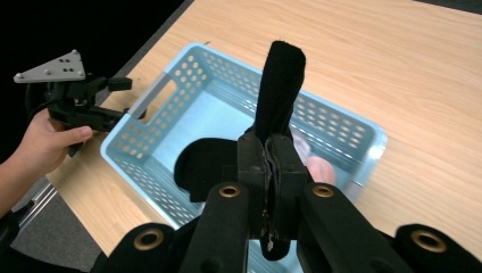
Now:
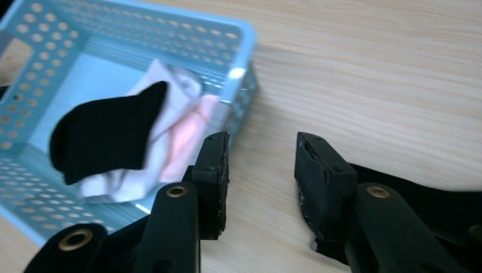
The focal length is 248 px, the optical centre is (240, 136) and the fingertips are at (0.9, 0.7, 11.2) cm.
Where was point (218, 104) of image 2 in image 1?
[350, 182]
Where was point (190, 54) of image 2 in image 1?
[307, 120]
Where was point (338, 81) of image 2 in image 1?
[427, 171]
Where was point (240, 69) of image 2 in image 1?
[371, 161]
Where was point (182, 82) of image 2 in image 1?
[295, 141]
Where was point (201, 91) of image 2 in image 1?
[310, 152]
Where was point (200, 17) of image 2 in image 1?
[340, 110]
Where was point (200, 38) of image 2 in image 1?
[328, 118]
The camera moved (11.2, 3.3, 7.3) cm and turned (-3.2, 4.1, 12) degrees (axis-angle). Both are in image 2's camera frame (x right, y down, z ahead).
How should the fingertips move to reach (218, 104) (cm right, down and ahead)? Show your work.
Same point in image 1: (350, 182)
Lens distortion: small
With the camera's turn undone = (350, 182) rotated by (3.2, -4.1, -12) degrees = (334, 146)
Disparity in x = 334 − 218 = 116 px
Pixels from centre = 334 − 240 = 94 px
Depth = (focal length × move right − pixels from centre × move ahead) ÷ disparity = (248 × 11.2 − 94 × 7.3) ÷ 116 = (2777.6 − 686.2) ÷ 116 = 2091.4 ÷ 116 = 18.0 cm
Right of the camera = (x − centre x) × depth ÷ focal length = (218 − 240) × 18.0 ÷ 248 = -1.6 cm
Down from the camera = (y − centre y) × depth ÷ focal length = (104 − 136) × 18.0 ÷ 248 = -2.3 cm
Offset = (right, down, depth) − fingertips = (-1.6, -2.3, 18.0) − (0.9, 0.7, 11.2) = (-2.5, -3.0, 6.8) cm
Between the fingers? no
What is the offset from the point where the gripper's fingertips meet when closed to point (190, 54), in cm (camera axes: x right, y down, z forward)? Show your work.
Same point in image 1: (307, 120)
Lens distortion: small
With the camera's turn undone = (307, 120) rotated by (3.2, -4.1, -12) degrees = (283, 95)
Disparity in x = 283 − 190 = 93 px
Pixels from centre = 283 − 240 = 43 px
Depth = (focal length × move right − pixels from centre × move ahead) ÷ disparity = (248 × 11.2 − 43 × 7.3) ÷ 93 = (2777.6 − 313.9) ÷ 93 = 2463.7 ÷ 93 = 26.5 cm
Right of the camera = (x − centre x) × depth ÷ focal length = (190 − 240) × 26.5 ÷ 248 = -5.3 cm
Down from the camera = (y − centre y) × depth ÷ focal length = (54 − 136) × 26.5 ÷ 248 = -8.8 cm
Offset = (right, down, depth) − fingertips = (-5.3, -8.8, 26.5) − (0.9, 0.7, 11.2) = (-6.2, -9.5, 15.3) cm
Between the fingers? no
